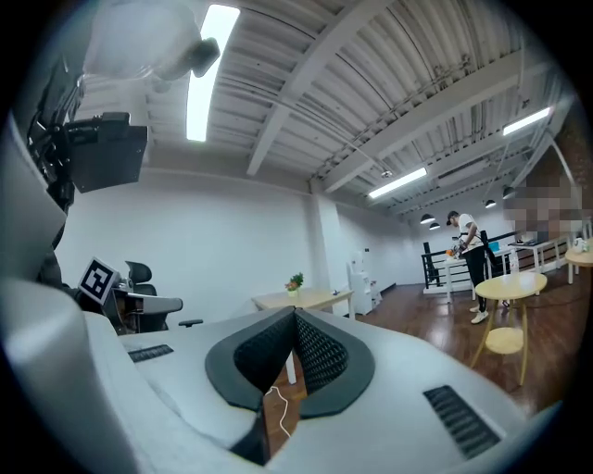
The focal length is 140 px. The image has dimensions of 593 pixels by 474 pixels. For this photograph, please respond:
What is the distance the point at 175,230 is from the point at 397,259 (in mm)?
7823

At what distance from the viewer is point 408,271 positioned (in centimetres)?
603.5

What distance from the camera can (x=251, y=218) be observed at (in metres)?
2.595

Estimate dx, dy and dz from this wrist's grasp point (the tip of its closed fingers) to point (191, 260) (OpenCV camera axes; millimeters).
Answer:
(-1648, 306, 1796)

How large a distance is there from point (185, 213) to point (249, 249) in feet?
4.227

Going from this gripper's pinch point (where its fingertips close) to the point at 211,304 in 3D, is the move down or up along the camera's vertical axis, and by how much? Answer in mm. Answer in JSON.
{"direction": "down", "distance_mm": 1004}

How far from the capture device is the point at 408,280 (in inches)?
226.29

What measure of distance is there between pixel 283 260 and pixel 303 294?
871 mm

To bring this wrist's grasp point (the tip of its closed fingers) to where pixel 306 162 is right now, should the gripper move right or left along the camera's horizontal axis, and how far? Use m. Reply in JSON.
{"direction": "right", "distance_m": 0.249}

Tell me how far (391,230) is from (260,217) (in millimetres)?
6108

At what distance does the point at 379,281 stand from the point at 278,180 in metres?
4.716

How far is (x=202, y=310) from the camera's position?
5.940ft

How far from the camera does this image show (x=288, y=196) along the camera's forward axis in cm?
318.4

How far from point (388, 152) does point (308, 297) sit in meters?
2.890

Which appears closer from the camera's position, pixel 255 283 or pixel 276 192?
pixel 255 283

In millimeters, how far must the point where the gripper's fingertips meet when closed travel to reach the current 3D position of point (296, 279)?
2197

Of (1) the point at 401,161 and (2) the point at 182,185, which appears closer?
(2) the point at 182,185

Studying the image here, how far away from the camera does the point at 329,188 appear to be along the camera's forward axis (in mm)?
3306

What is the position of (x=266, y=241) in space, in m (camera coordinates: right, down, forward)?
(-0.563, 0.061, 2.658)

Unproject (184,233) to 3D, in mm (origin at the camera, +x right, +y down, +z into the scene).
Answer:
(-1804, -70, 1927)

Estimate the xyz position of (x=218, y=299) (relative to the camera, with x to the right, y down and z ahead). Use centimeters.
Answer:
(-124.9, 99.6, 198.1)

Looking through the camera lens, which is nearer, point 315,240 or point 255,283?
point 255,283

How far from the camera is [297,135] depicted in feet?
7.145

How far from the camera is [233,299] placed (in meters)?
2.105

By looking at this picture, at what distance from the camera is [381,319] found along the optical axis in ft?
8.161
